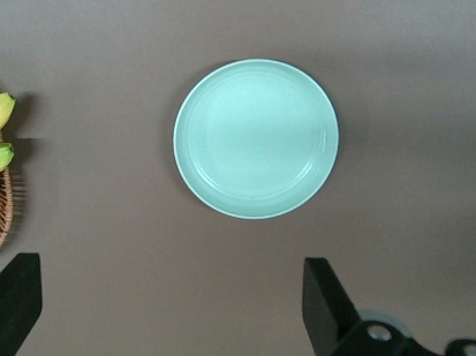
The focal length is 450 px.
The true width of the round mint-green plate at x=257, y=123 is 20 cm.
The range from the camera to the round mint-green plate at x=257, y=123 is 55 cm.
